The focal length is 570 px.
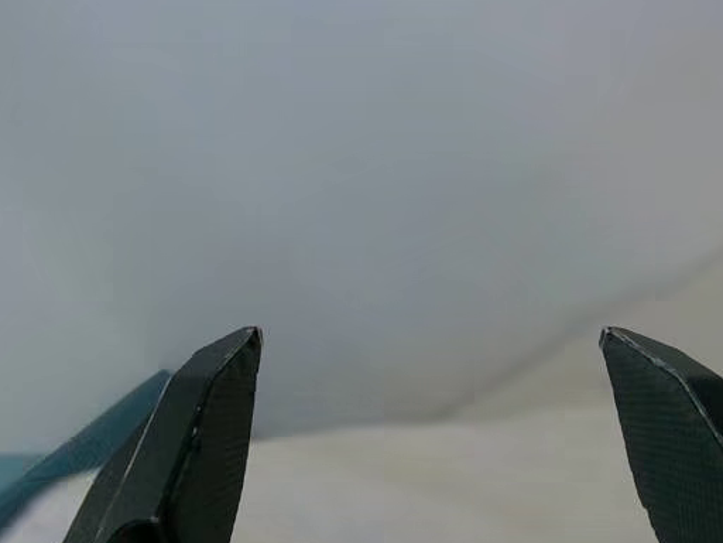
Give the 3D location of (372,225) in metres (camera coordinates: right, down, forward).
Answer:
(0.017, -0.072, 0.897)

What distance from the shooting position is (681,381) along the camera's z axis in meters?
0.083

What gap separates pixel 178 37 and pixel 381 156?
358 mm

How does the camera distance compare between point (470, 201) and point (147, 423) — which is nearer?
point (147, 423)

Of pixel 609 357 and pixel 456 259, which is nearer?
pixel 609 357

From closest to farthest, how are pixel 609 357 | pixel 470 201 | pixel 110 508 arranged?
pixel 110 508, pixel 609 357, pixel 470 201

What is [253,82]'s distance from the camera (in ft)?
2.864

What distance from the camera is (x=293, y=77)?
858mm

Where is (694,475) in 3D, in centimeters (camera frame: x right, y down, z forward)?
(4.7, 2.9, 7.8)

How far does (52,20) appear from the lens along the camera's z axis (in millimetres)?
913

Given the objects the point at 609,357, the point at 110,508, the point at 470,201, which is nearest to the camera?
the point at 110,508

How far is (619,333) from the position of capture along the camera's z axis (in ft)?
0.335

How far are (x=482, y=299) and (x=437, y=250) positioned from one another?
102mm

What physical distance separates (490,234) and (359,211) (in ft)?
0.674

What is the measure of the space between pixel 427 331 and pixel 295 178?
32.2 centimetres

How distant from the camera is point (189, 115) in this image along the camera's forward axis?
919mm

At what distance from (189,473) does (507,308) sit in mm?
832

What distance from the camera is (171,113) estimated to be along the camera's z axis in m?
0.928

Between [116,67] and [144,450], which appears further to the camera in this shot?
[116,67]

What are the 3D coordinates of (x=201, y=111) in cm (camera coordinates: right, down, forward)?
(-25.2, -25.3, 91.2)

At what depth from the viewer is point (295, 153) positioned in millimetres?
897

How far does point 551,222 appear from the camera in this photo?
2.680 ft
